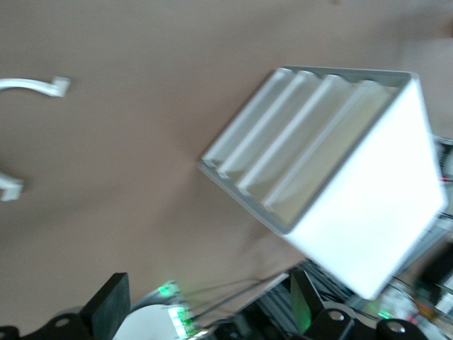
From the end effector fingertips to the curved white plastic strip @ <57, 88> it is 0.381 m.
